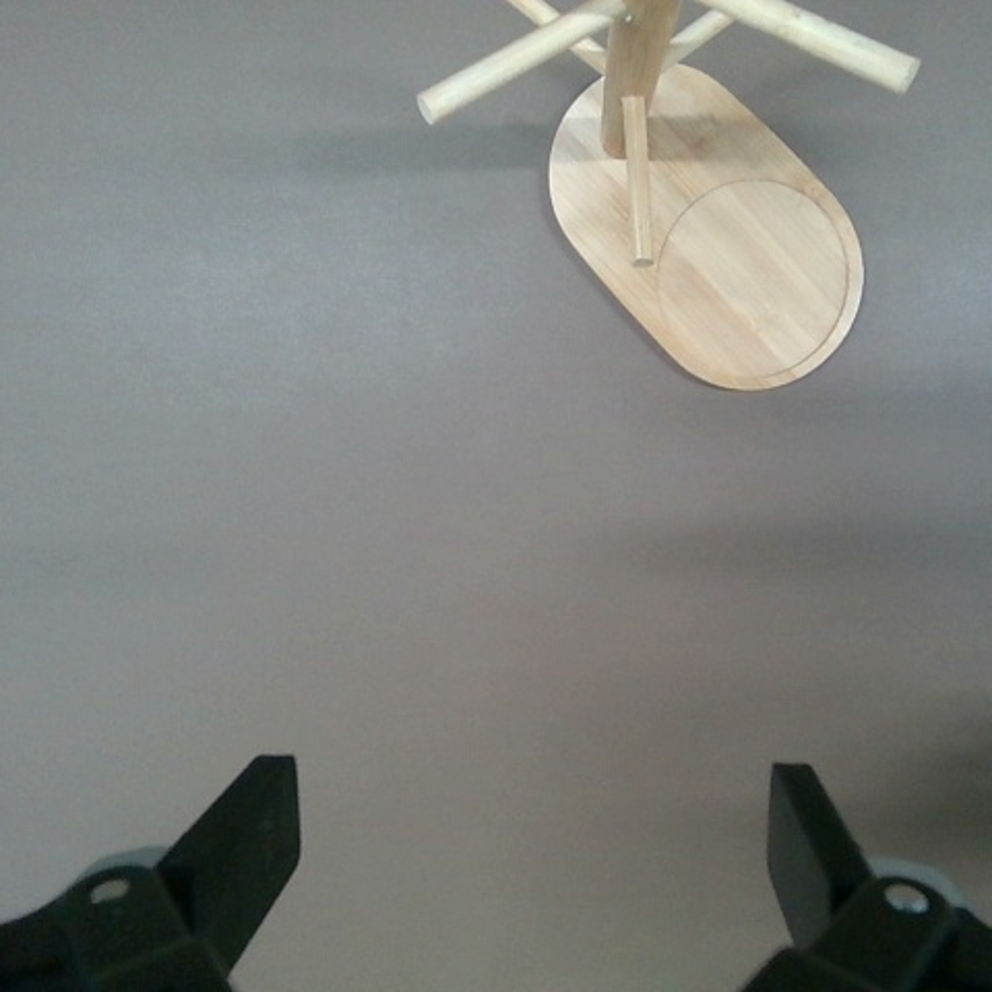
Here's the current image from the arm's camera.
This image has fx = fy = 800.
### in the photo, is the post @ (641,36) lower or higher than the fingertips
Higher.

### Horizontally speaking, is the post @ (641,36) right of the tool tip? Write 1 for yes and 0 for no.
1

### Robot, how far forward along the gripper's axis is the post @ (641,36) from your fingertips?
5.8 inches.

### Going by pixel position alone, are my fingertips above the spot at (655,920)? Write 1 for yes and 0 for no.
1.

